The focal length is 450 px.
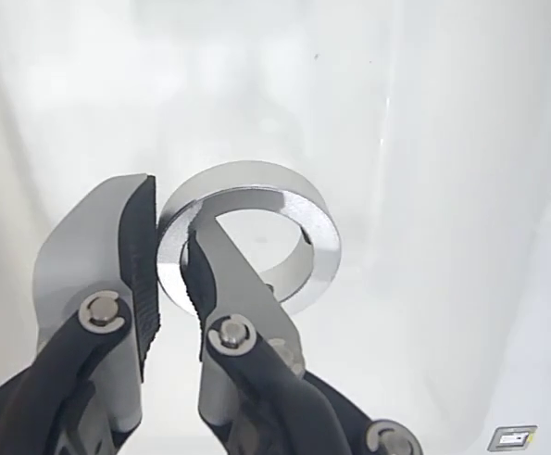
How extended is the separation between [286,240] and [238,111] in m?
0.07

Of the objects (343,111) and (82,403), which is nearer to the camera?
(82,403)

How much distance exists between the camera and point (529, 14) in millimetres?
197

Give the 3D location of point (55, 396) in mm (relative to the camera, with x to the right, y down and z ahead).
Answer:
(-37, 29, 69)

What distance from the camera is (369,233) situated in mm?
243

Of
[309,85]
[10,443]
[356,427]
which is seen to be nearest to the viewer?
[10,443]

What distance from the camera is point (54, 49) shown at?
0.577 feet

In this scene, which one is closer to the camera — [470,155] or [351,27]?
[351,27]

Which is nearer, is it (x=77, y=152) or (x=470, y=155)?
(x=77, y=152)

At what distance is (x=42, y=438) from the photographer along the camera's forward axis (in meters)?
0.06

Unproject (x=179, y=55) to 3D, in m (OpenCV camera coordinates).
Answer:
(-0.040, -0.074, 0.185)

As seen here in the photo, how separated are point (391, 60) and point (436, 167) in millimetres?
57

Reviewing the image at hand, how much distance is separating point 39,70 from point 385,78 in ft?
0.50

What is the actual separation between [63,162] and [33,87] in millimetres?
38

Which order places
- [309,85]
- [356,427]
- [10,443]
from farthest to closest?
1. [309,85]
2. [356,427]
3. [10,443]

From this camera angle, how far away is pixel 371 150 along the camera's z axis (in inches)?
8.63

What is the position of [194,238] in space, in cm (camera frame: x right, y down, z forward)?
(-2.1, 0.3, 11.9)

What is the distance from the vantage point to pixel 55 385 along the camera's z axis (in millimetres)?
70

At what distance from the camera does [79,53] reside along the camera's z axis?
17.8cm

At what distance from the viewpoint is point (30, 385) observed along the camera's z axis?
2.71 inches

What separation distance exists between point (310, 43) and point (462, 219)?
118 millimetres

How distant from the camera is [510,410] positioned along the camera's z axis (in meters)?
1.43

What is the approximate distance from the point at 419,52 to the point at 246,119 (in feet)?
0.25
